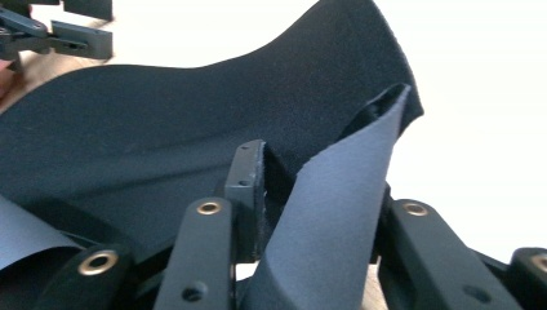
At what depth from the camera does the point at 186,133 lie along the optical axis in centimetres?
18.0

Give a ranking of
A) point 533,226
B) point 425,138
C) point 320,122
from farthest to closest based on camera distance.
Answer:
1. point 320,122
2. point 425,138
3. point 533,226

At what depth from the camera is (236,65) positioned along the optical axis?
0.192 m

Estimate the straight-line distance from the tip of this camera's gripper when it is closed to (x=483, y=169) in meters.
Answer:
0.079

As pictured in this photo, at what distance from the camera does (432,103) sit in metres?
0.136

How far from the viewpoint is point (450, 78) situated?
0.141 metres

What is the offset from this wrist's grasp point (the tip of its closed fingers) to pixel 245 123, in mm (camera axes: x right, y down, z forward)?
(-26, -26, 60)

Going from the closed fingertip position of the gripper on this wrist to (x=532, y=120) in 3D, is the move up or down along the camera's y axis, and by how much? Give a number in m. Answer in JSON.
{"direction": "up", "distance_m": 0.021}

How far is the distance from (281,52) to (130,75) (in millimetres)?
116

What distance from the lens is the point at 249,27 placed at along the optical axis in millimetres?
212

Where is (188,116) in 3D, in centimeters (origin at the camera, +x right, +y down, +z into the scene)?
(-5.5, -2.5, 18.5)

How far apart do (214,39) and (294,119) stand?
106 millimetres

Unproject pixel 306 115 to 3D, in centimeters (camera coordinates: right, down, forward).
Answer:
(1.9, -2.2, 15.9)

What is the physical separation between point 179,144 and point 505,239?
167mm

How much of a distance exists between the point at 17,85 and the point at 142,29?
137 mm

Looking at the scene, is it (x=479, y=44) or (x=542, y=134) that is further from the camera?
(x=479, y=44)

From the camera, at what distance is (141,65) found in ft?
0.692

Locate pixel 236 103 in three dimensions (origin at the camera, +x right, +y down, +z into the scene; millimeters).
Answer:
(-23, -32, 180)

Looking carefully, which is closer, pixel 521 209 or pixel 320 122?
pixel 521 209

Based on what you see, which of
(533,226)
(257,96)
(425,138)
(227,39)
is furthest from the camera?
(227,39)

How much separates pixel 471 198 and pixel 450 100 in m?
0.050

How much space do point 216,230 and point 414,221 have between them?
47 mm

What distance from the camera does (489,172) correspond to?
115 mm

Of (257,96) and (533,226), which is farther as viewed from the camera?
(257,96)

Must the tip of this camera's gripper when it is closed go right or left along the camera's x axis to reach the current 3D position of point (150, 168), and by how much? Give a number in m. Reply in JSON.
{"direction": "left", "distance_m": 0.084}

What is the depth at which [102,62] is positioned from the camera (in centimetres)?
24.7

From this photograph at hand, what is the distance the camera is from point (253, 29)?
0.210m
